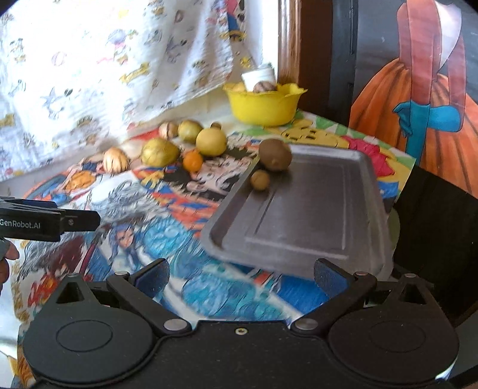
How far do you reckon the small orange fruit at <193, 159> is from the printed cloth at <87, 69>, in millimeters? roughly 293mm
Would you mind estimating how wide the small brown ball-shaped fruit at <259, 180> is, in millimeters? roughly 29mm
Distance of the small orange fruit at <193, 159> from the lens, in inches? roughly 14.1in
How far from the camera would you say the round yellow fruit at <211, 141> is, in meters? roughly 0.389m
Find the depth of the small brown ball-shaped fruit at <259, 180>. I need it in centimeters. roughly 31.5cm
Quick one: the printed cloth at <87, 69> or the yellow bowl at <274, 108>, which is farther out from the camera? the yellow bowl
